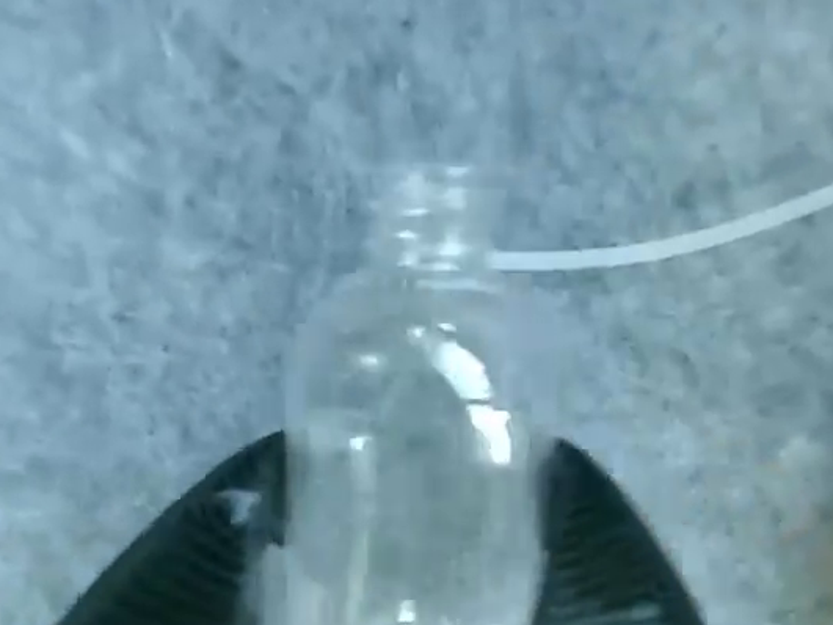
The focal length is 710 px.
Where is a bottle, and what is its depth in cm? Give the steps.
Pixel: (414, 575)
Edges: (285, 432), (527, 435)
Size in pixels = sqrt((527 - 285)^2 + (435 - 432)^2) = 242 px
Physical size: about 4.2 cm
Depth = focal length * physical size / size in pixels = 710 * 4.2 / 242 = 12.3 cm
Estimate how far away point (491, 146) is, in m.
0.120
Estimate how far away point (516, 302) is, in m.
0.125
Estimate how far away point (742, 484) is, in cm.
13.1
